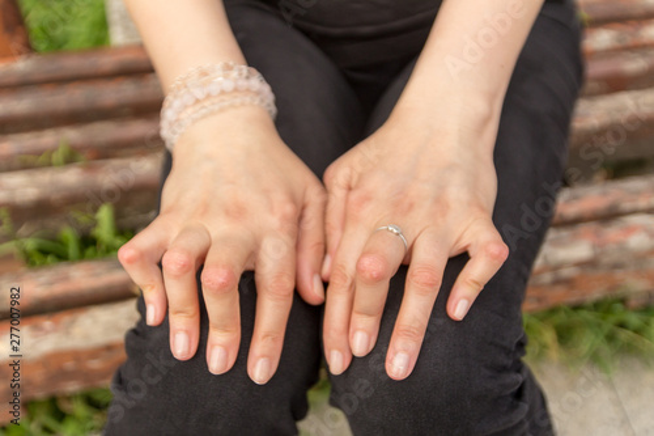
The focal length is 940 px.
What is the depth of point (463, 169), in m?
0.517
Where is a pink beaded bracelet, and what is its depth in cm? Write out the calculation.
Location: (211, 96)
Endpoints: (161, 114), (262, 77)
Span in pixels = √((262 - 161)² + (114 - 77)²) = 108 px
Actual span ≈ 6.3 cm
Distance = focal length · actual span / span in pixels = 940 · 6.3 / 108 = 54.8 cm
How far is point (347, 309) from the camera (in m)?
0.503
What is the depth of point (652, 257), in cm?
72.5
